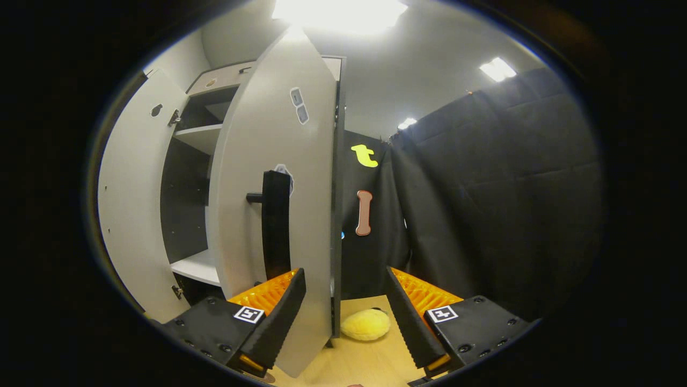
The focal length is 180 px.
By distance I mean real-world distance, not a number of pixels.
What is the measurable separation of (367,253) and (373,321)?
0.595 meters

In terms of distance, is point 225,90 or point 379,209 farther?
point 379,209

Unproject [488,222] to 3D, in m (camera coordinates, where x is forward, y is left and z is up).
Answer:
(0.598, -0.702, -0.136)

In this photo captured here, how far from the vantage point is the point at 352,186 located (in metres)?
1.080

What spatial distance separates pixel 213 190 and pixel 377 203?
1.106 metres

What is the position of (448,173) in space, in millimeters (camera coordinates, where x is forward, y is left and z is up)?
(847, -609, 158)

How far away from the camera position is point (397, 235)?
1.127 meters

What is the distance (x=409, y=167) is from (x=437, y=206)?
1.336 ft

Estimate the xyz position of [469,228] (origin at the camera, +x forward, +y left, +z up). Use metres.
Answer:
(0.702, -0.659, -0.186)

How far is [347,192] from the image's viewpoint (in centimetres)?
104.1

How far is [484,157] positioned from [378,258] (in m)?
0.953

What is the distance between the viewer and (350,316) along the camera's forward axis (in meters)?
0.496

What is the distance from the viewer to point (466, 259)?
2.252 ft

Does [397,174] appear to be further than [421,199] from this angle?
Yes

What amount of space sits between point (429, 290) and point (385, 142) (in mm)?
1548

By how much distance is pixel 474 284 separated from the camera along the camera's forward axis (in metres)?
0.587

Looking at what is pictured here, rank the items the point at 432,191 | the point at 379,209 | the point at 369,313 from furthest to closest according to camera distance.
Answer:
the point at 379,209 > the point at 432,191 > the point at 369,313

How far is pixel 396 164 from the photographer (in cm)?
130.9

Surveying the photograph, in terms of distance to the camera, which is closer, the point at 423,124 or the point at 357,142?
the point at 423,124

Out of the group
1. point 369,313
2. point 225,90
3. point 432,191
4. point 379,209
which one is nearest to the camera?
point 225,90

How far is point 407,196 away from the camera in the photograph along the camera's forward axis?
1.151m

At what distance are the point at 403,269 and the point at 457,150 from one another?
0.944m

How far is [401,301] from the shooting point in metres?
0.092
